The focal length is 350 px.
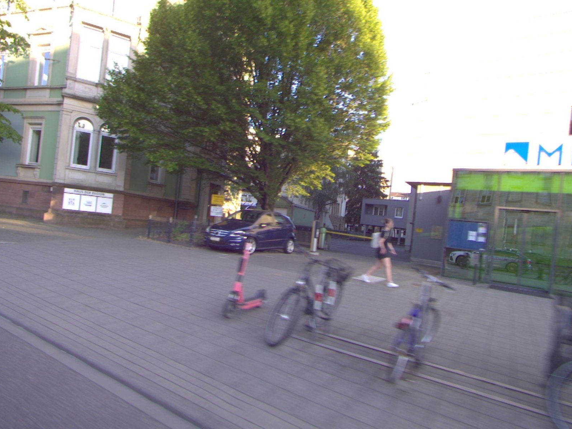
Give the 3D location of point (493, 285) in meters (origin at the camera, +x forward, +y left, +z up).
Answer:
(11.73, -6.89, -2.28)

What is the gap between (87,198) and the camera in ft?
53.8

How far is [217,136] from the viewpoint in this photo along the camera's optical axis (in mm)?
14910

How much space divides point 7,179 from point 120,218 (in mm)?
6940

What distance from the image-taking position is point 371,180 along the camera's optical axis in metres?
65.7

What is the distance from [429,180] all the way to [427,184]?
14.1 inches

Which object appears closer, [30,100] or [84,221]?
[84,221]

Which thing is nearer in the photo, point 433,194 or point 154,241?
point 154,241

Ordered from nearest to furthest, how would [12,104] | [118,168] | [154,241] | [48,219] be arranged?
1. [154,241]
2. [48,219]
3. [118,168]
4. [12,104]

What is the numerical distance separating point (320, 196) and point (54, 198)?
35.5 m

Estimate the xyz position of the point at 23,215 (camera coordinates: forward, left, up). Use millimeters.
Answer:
(17510, 13104, -29)

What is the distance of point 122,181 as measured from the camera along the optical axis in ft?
56.3

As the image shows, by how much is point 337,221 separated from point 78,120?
162 feet

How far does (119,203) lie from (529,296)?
16746 mm

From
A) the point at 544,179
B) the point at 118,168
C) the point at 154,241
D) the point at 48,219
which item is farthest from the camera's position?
the point at 118,168

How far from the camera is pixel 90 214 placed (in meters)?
16.5

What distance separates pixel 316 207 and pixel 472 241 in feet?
122

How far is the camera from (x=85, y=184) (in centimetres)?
1651

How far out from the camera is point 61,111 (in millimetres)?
15903

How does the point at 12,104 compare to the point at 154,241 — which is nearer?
the point at 154,241

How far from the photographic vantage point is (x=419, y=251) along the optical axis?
1785 centimetres

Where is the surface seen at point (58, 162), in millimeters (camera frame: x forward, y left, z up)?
(15973, 10317, 2277)

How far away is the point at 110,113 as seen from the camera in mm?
13330
